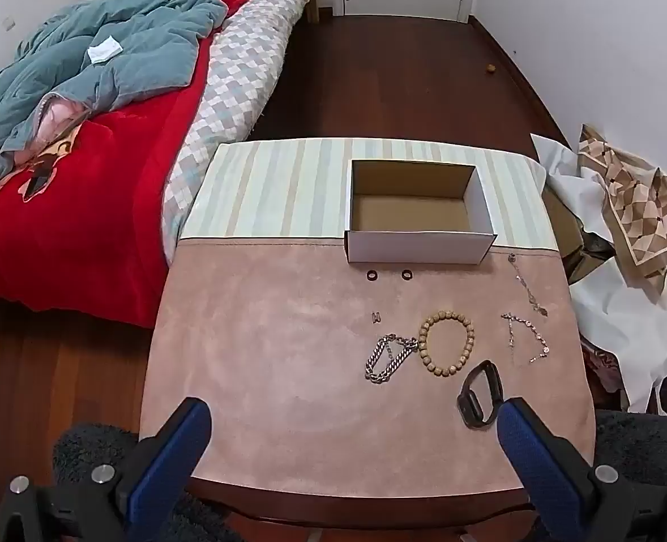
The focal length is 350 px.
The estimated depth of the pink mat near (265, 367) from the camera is 0.39 meters.
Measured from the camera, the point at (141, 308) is 0.61 meters away.
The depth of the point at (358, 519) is 0.31 meters.
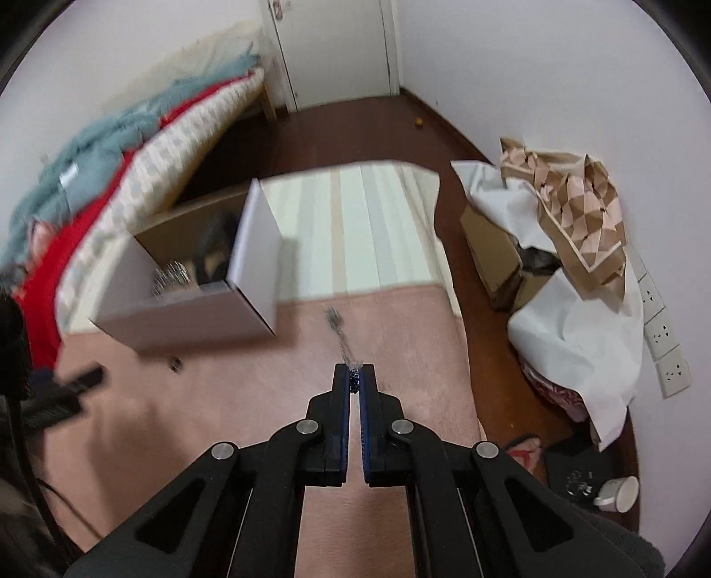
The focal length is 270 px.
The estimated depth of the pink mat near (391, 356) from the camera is 0.20 meters.
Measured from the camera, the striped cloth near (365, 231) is 0.27 meters away.
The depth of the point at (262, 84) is 1.29 meters.
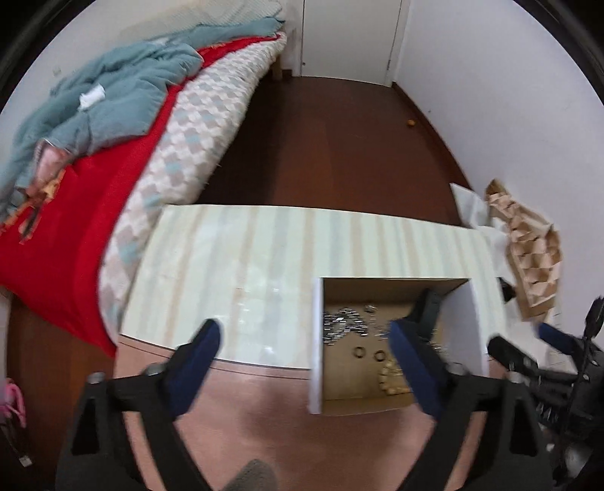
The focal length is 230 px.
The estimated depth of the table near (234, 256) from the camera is 0.29 meters.
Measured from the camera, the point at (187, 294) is 0.26 meters away.
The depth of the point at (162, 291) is 0.26 meters.
